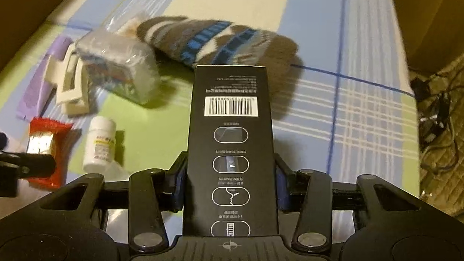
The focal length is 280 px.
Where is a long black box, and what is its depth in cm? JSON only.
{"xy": [230, 117], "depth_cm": 13.3}
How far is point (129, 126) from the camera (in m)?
0.250
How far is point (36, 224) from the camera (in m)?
0.053
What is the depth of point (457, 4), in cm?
55.8
